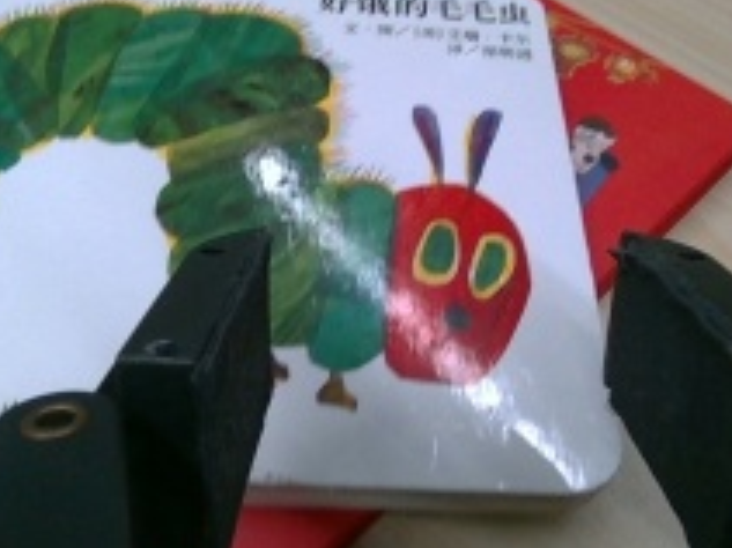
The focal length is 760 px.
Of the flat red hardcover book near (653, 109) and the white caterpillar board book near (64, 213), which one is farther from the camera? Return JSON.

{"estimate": "flat red hardcover book"}

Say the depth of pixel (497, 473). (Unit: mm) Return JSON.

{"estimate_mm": 120}

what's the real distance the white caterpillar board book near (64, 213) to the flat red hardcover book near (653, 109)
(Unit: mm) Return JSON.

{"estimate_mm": 136}

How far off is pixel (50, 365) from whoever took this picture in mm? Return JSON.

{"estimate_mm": 125}

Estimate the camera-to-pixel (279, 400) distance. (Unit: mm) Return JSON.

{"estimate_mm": 124}

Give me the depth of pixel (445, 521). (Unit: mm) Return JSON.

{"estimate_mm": 138}

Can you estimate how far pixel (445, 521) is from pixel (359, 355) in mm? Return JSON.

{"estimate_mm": 35}

